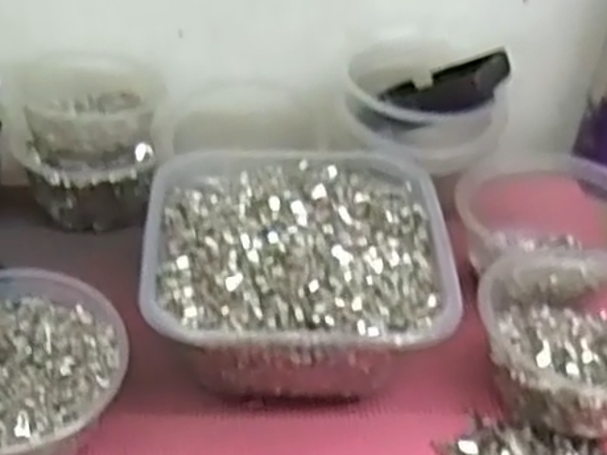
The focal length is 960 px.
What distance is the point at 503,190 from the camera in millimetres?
807

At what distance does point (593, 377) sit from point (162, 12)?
0.38 m

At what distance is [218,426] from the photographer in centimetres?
54.0

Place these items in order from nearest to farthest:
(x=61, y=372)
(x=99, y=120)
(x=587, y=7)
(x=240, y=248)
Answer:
(x=61, y=372) < (x=240, y=248) < (x=99, y=120) < (x=587, y=7)

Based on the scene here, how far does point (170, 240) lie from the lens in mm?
562

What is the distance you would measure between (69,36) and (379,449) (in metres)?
0.37

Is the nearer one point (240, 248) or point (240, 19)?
point (240, 248)

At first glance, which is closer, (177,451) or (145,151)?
(177,451)

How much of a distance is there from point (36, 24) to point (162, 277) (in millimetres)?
248

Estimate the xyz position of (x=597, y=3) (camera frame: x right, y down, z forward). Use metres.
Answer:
(0.201, -0.155, 0.709)

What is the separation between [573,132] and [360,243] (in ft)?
0.84

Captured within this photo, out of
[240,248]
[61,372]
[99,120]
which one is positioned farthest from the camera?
[99,120]

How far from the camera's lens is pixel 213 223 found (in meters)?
0.57

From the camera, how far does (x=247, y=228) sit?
1.850 feet

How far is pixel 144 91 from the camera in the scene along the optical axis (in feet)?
2.22

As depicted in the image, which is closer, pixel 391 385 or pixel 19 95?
pixel 391 385

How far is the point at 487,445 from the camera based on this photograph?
53.2cm

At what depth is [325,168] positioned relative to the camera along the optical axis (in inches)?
24.35

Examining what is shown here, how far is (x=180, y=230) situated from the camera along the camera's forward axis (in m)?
0.57

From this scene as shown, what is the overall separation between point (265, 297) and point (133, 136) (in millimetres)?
192

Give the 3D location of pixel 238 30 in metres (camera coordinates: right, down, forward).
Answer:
(-0.048, -0.142, 0.697)

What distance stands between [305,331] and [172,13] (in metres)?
0.30

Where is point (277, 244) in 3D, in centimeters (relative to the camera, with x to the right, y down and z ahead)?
(-1.5, 1.0, 55.0)
